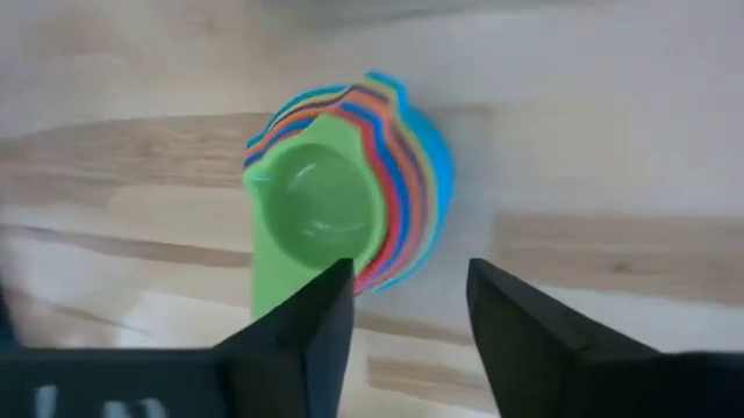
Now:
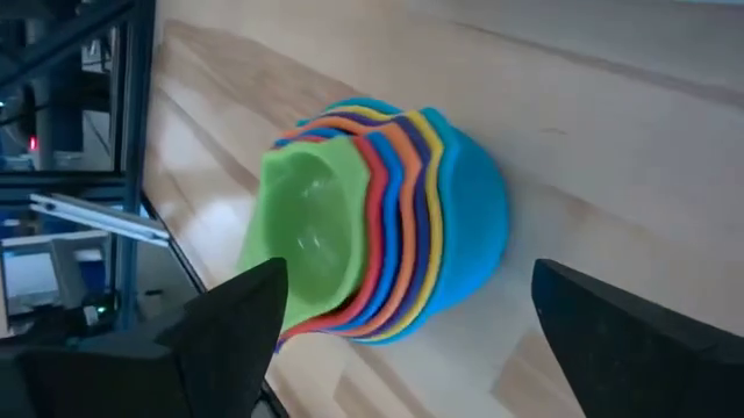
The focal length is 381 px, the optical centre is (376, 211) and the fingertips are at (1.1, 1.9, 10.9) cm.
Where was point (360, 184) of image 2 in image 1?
[356, 140]
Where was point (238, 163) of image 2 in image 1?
[157, 242]
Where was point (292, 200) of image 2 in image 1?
[283, 199]
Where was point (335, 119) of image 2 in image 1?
[297, 113]
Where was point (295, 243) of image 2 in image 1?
[304, 234]
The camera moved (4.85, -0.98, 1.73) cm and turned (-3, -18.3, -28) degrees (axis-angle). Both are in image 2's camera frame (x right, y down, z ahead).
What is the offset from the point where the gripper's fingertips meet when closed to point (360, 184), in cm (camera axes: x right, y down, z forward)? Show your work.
Same point in image 1: (356, 140)
Lens distortion: small
Corrected for the turn = (356, 140) rotated by (3, 18.3, 28) degrees = (520, 145)
Parallax in x = 520 − 360 = 160 px
Pixels from centre = 520 − 376 = 144 px
Depth = (focal length × move right − pixels from centre × move ahead) ÷ parallax = (381 × 4.85 − 144 × 1.73) ÷ 160 = (1847.85 − 249.12) ÷ 160 = 1598.73 ÷ 160 = 10.0 cm
Right of the camera = (x − centre x) × depth ÷ focal length = (360 − 376) × 10.0 ÷ 381 = -0.4 cm
Down from the camera = (y − centre y) × depth ÷ focal length = (184 − 211) × 10.0 ÷ 381 = -0.7 cm
Offset = (right, down, depth) − fingertips = (-0.4, -0.7, 10.0) − (1.1, 1.9, 10.9) = (-1.5, -2.6, -0.9) cm
If I closed now, would that point be between the fingertips? no
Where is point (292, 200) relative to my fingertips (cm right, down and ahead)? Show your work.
Same point in image 1: (283, 199)
Lens distortion: small
Corrected for the turn = (283, 199) rotated by (3, 18.3, 28) degrees = (423, 168)
Parallax in x = 423 − 292 = 131 px
Pixels from centre = 423 − 376 = 47 px
Depth = (focal length × move right − pixels from centre × move ahead) ÷ parallax = (381 × 4.85 − 47 × 1.73) ÷ 131 = (1847.85 − 81.31) ÷ 131 = 1766.54 ÷ 131 = 13.5 cm
Right of the camera = (x − centre x) × depth ÷ focal length = (292 − 376) × 13.5 ÷ 381 = -3.0 cm
Down from the camera = (y − centre y) × depth ÷ focal length = (200 − 211) × 13.5 ÷ 381 = -0.4 cm
Offset = (right, down, depth) − fingertips = (-3.0, -0.4, 13.5) − (1.1, 1.9, 10.9) = (-4.1, -2.3, 2.6) cm
If I closed now, would that point be between the fingertips? no
